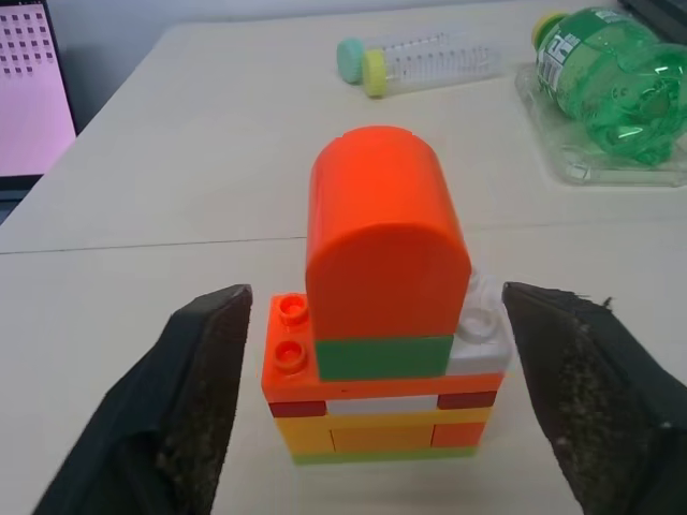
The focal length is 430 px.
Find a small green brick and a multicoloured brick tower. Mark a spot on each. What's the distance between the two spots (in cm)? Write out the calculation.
Small green brick: at (361, 358), depth ≈ 10.4 cm
Multicoloured brick tower: at (376, 374), depth ≈ 11.0 cm
Gap across the image ≈ 0.7 cm
Depth gap = 11.0 - 10.4 = 0.6 cm
Total distance = √(gap across the image² + depth gap²) = √(0.7² + 0.6²) = 0.9 cm
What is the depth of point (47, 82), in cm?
58.0
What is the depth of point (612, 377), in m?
0.062
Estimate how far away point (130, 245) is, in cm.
25.1
